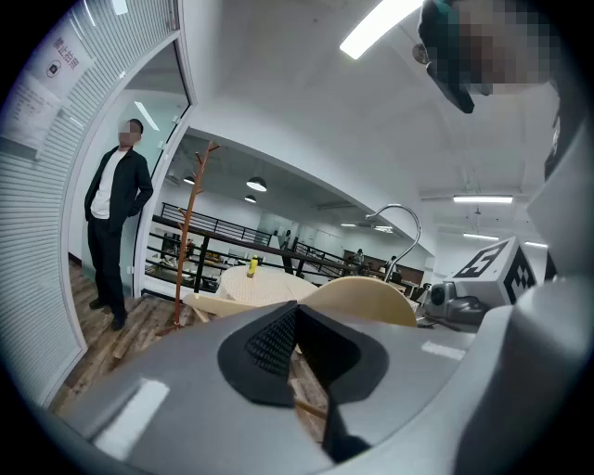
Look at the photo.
[request] is the camera less than 3 feet away from pixel (362, 168)
True or false?
[reply] false
[request] What depth does the camera see pixel (355, 287) at? Reply in plain English.
[reply] Somewhere near 0.4 feet.
[request] Determine the additional camera distance of pixel (420, 192) over pixel (394, 218). Reply in plain English.
[reply] by 1.8 feet
[request] Tell me the distance between the camera and pixel (184, 128). Reply in plain English.
[reply] It's roughly 3.8 feet from the lens.
[request] Estimate the distance from the camera to pixel (310, 129). Reply in plain English.
[reply] That's 6.3 feet.
